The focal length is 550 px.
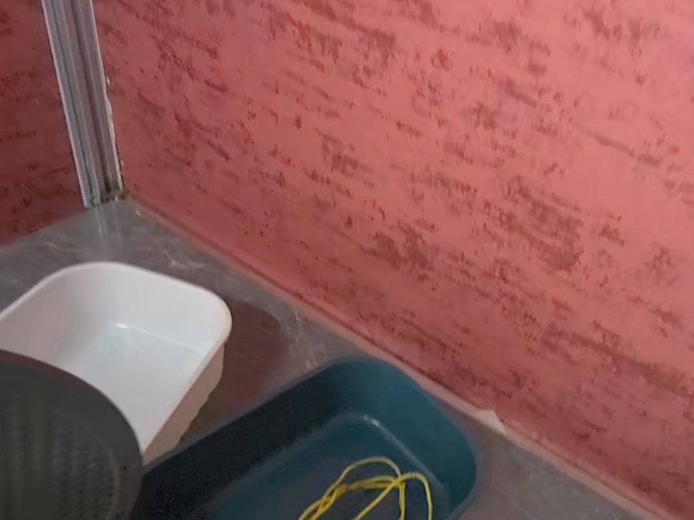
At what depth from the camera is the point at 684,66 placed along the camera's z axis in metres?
0.323

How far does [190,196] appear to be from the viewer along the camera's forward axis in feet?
2.317

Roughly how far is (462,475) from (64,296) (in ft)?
1.227

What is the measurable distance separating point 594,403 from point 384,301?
0.229 metres

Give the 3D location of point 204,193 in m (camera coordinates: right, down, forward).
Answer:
(-0.159, -0.068, 0.687)

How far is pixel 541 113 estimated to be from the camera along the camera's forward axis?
0.393 m

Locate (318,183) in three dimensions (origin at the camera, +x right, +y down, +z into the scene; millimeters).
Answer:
(-23, -68, 565)

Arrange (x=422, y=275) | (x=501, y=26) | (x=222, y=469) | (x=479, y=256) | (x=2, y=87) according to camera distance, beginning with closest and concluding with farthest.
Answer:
(x=501, y=26)
(x=222, y=469)
(x=479, y=256)
(x=422, y=275)
(x=2, y=87)

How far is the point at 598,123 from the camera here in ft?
1.210

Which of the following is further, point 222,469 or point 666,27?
point 222,469

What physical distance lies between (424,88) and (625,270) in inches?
8.11

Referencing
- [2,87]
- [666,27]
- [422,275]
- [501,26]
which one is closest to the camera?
[666,27]

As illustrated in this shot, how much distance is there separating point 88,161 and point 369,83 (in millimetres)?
430

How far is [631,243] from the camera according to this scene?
0.385 metres

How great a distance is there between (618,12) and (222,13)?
0.359 metres

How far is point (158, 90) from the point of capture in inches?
26.02

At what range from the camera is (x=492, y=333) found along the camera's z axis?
50.2 cm

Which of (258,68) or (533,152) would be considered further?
(258,68)

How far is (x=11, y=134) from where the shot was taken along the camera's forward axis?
2.263 ft

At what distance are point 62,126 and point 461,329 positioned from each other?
0.528m

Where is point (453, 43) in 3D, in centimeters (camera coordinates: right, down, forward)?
(8.2, -14.8, 41.6)

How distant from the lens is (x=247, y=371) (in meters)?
0.543

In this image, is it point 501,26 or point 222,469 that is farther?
point 222,469
